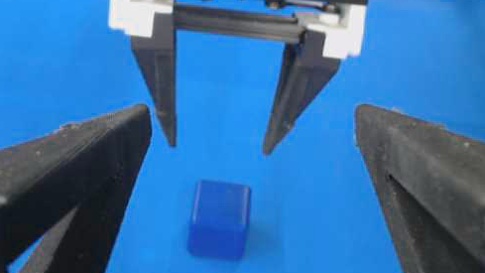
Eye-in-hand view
approx. length of the block = 5.4 centimetres
which farther the block or the white finger-mount brackets = the block
object width the block = 3.9 centimetres
